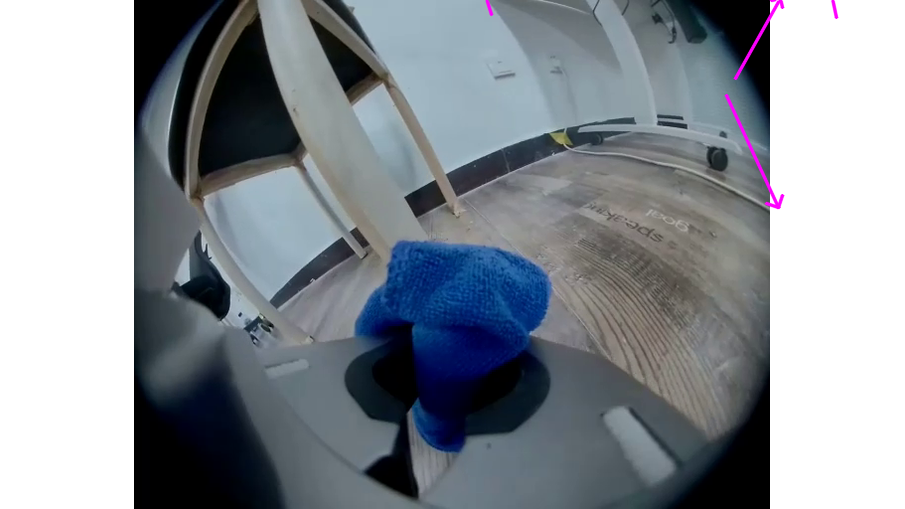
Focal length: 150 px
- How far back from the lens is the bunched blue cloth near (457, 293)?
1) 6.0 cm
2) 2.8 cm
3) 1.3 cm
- 1
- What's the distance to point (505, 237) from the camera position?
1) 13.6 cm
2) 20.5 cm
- 2
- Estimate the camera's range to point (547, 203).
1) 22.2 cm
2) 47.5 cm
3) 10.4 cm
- 1
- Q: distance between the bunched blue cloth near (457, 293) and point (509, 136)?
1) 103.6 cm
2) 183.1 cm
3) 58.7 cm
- 3
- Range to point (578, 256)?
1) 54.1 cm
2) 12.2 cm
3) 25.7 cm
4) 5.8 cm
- 2
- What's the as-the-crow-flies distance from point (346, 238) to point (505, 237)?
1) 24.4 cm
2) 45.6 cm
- 2
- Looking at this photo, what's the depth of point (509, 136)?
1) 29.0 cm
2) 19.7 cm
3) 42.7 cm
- 3
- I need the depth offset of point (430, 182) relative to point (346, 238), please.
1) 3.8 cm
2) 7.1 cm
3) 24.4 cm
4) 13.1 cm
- 2
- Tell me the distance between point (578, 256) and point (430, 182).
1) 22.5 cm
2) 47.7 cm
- 2
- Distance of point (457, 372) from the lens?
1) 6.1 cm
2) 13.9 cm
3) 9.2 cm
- 1
